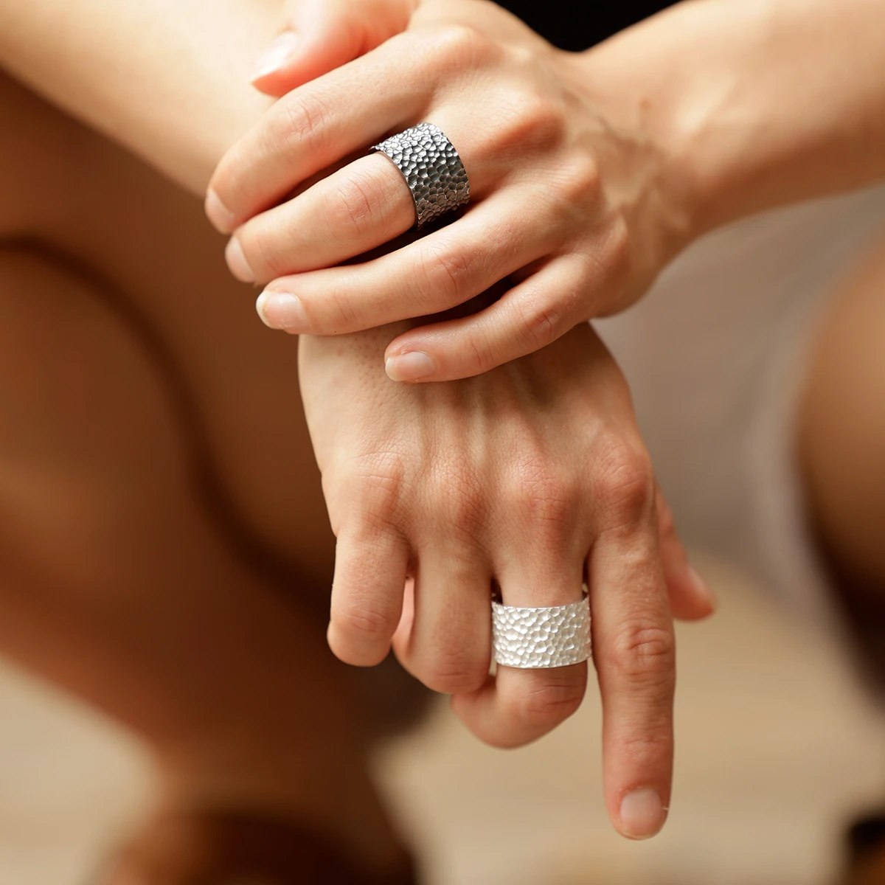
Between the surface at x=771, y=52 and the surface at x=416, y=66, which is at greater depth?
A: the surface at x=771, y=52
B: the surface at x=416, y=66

A

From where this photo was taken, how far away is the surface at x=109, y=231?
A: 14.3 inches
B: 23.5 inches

A

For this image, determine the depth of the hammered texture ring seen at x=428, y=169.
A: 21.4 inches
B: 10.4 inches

B

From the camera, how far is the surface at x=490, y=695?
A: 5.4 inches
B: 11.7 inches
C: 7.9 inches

B

